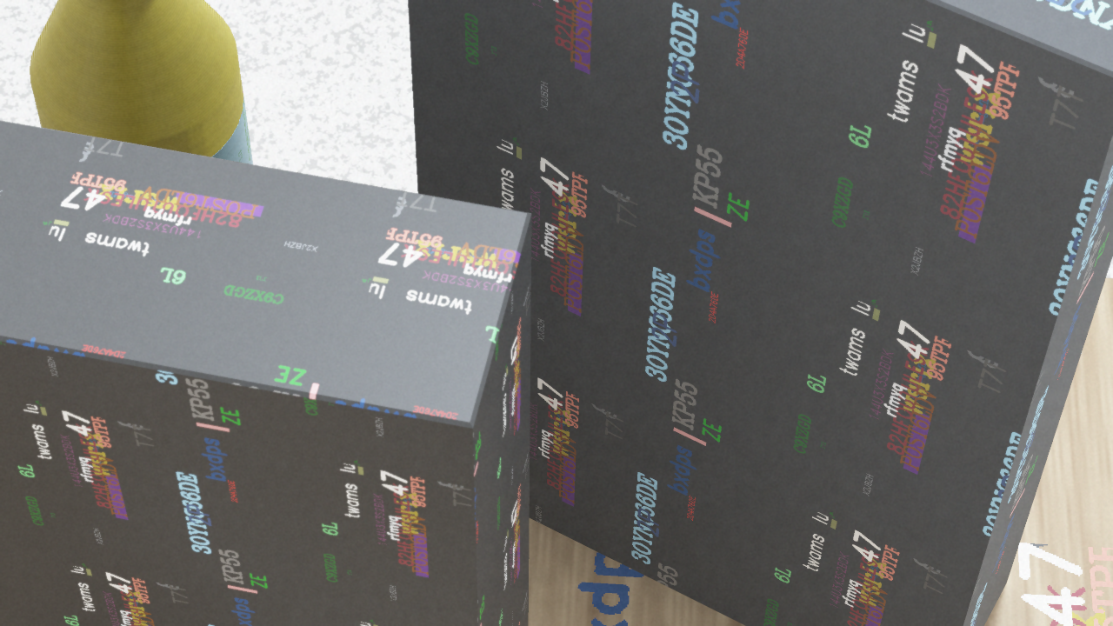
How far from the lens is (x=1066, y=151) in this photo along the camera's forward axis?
557mm

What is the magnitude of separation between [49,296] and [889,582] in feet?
1.021

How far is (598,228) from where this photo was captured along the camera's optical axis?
0.673m

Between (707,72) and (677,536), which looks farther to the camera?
(677,536)

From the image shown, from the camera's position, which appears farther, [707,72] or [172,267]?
[707,72]

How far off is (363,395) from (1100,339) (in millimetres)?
431

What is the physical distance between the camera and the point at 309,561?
548 mm

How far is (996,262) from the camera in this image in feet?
1.961

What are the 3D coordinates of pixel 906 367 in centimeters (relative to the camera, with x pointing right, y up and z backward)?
(9.0, -1.4, -64.8)

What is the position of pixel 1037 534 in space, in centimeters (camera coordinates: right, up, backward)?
(15.6, -7.2, -81.7)

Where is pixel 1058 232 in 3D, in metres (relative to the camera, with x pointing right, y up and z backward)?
(0.115, 0.018, -0.578)

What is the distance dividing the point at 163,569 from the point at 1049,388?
239 millimetres

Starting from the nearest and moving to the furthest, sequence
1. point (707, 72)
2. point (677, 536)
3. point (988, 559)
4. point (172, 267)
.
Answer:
1. point (172, 267)
2. point (707, 72)
3. point (988, 559)
4. point (677, 536)

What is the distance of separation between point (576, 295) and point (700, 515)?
94 millimetres

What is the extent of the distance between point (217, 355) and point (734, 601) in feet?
1.064

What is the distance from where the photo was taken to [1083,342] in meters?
0.689

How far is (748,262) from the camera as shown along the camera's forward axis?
2.131ft

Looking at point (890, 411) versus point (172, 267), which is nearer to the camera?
point (172, 267)

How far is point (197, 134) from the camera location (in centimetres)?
74.5

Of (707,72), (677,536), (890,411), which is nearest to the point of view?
(707,72)

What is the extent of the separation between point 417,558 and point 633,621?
0.882 feet

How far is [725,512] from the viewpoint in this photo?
0.750m

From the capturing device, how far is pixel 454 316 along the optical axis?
1.656 ft
